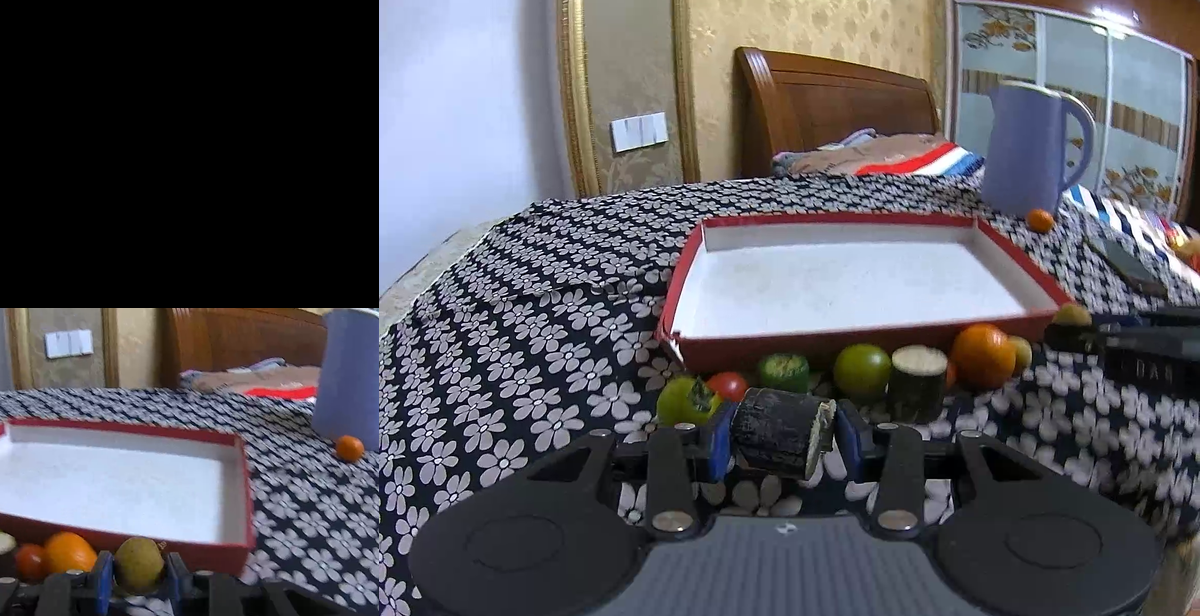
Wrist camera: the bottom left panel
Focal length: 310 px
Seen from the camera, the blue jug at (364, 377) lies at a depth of 444 mm.
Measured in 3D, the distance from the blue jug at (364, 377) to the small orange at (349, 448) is 132 mm.
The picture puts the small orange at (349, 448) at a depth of 414 mm.
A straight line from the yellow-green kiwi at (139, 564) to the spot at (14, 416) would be 531 mm long.
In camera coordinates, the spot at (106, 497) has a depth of 297 mm.
